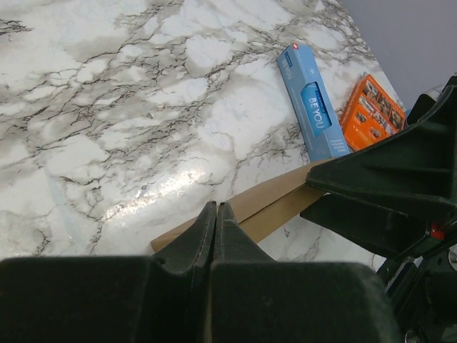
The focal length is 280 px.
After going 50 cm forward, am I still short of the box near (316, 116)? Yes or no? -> no
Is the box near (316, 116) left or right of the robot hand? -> right
